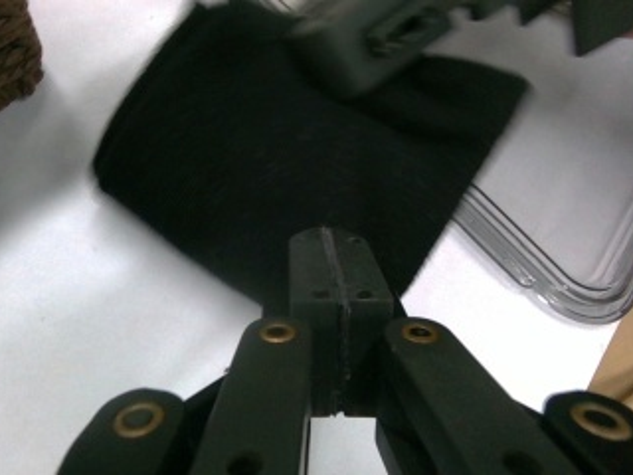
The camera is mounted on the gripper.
(1) Order the surface at (x=574, y=169) and the surface at (x=584, y=34) by distance to the camera: which is closest?
Solution: The surface at (x=584, y=34) is nearer the lens.
(2) What distance separates the surface at (x=604, y=228) from the camera?
Solution: The depth is 18.0 cm.
(3) The surface at (x=289, y=157) and the surface at (x=602, y=268): which of them is farther from the lens?
Solution: The surface at (x=602, y=268) is the farther one.
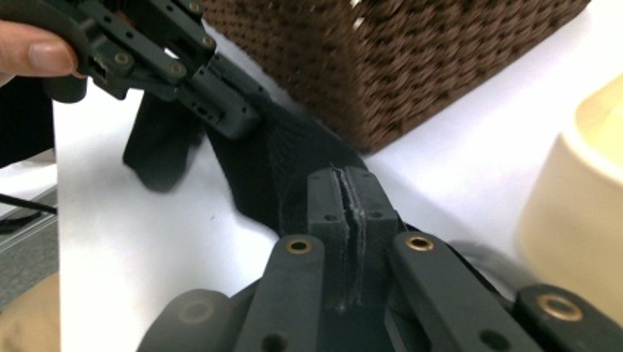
(4) Order the surface at (x=462, y=231) and the surface at (x=394, y=181) by distance to the camera: which is closest?
Solution: The surface at (x=462, y=231) is nearer the lens.
(5) What distance separates the surface at (x=56, y=25) from the camera?
Solution: The depth is 13.1 cm.
(6) The surface at (x=146, y=323) and the surface at (x=21, y=157): which of them is farther from the lens?
Solution: The surface at (x=21, y=157) is the farther one.
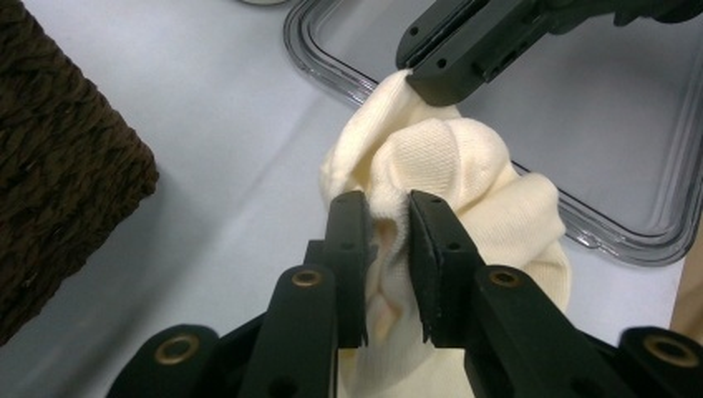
(7) Order the surface at (x=372, y=173) and the surface at (x=103, y=251) by distance to the camera: which is closest?
Solution: The surface at (x=372, y=173) is nearer the lens.
(8) What distance separates the surface at (x=685, y=236) from the camera?
Solution: The depth is 15.0 cm.
(9) The surface at (x=453, y=174) and the surface at (x=546, y=161): which of them is farther from the lens?
Solution: The surface at (x=546, y=161) is the farther one.
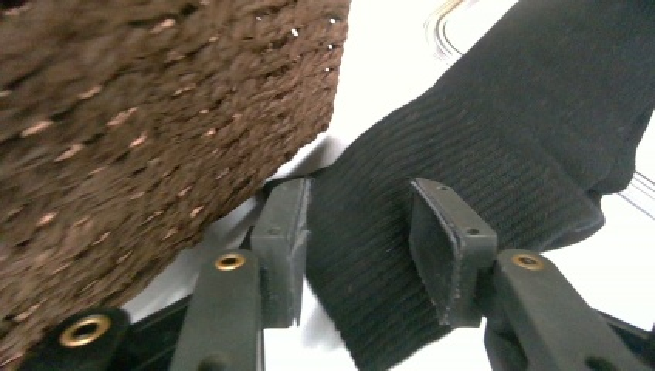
(10) Order the surface at (x=221, y=78) and the surface at (x=529, y=125) by distance to the camera: which is closest?
Solution: The surface at (x=221, y=78) is nearer the lens.
(11) What distance separates the surface at (x=335, y=283) from the camera?
Solution: The depth is 9.7 cm.
(12) The surface at (x=122, y=181) and the surface at (x=556, y=285): which of them is farther from the lens?
Solution: The surface at (x=122, y=181) is the farther one.
